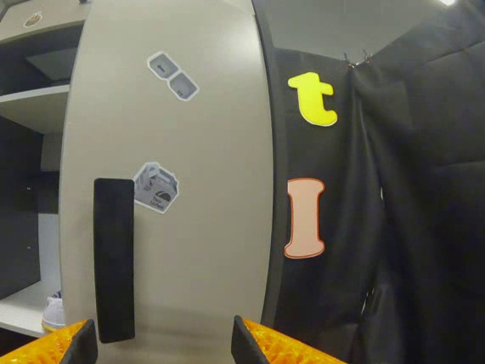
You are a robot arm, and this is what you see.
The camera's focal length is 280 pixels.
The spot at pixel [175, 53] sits twenty-nine centimetres from the camera.
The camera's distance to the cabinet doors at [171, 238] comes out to twenty-six centimetres.
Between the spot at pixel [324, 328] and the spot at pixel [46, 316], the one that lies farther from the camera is the spot at pixel [324, 328].
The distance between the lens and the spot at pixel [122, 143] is twenty-five centimetres.
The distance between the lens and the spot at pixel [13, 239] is forty centimetres.
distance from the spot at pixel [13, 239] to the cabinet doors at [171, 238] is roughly forty-two centimetres
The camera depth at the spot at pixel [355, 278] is ninety-six centimetres.
